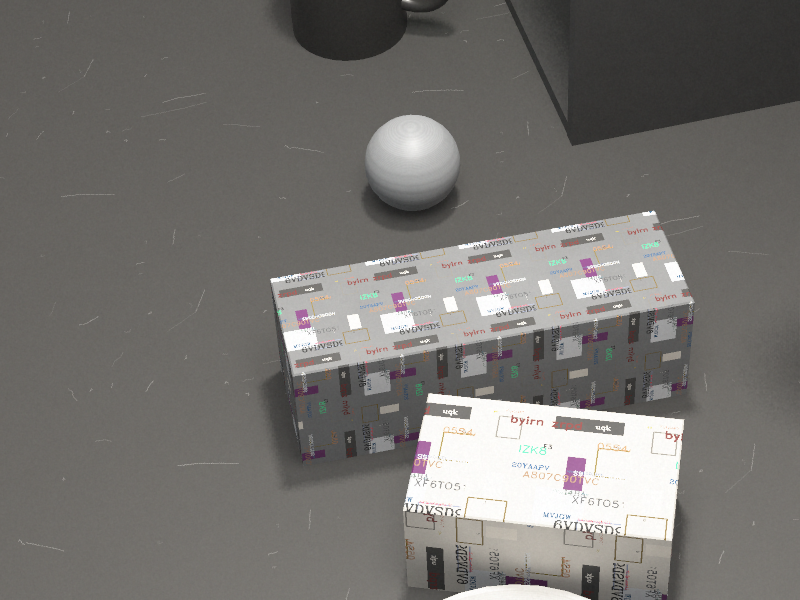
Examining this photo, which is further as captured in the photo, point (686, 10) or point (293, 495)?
point (686, 10)

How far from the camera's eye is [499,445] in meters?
1.00

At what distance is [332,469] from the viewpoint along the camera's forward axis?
107.8 cm

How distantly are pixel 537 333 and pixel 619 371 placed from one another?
0.201ft

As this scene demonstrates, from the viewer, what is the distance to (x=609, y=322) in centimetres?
104.9

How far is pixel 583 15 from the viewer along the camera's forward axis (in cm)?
117.8

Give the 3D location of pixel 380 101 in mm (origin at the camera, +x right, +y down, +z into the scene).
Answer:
(-12, -126, 1286)

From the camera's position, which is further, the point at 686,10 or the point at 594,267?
the point at 686,10

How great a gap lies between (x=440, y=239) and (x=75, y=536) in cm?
28.7

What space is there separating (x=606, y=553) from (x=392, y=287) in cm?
18.9

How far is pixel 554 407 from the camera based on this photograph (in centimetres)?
101.9

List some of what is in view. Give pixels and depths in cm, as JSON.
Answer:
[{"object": "ball", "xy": [412, 162], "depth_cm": 117.3}]

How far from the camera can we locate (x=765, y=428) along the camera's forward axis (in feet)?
3.56

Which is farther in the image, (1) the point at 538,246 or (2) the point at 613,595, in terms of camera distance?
(1) the point at 538,246

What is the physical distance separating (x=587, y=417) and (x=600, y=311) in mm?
65

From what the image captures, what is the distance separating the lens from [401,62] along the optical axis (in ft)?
4.30

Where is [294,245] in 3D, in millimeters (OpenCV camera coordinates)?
(-62, -32, 1198)

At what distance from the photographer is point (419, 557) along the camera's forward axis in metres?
1.00
